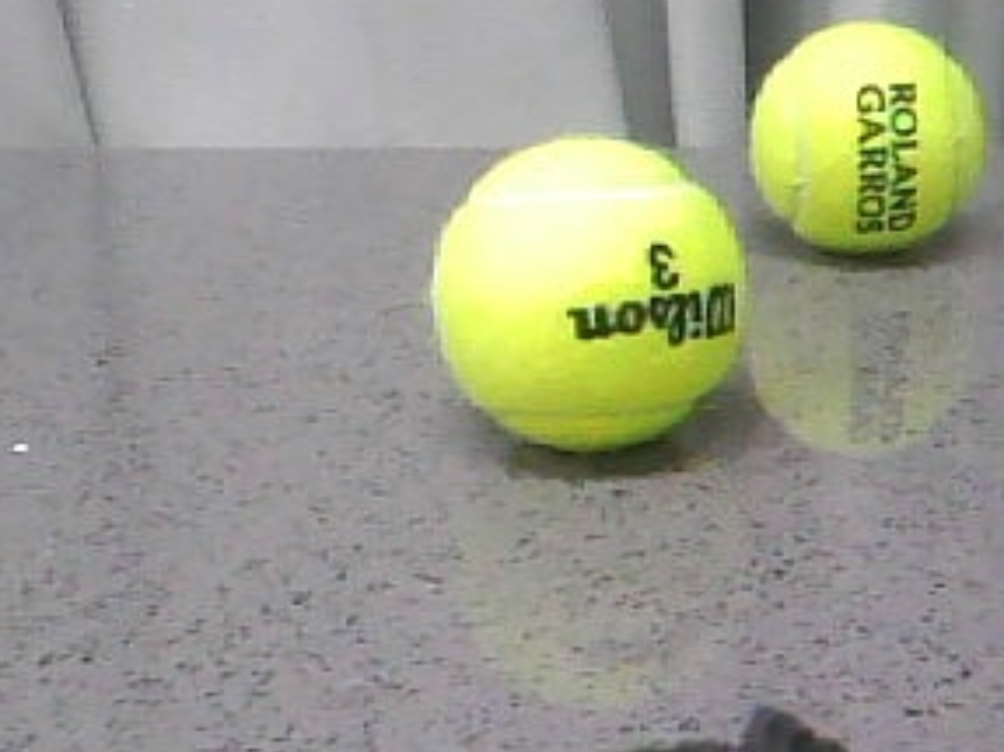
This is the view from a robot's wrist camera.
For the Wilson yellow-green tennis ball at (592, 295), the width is 6.7 centimeters.
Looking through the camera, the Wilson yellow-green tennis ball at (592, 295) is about 34.6 centimeters away.
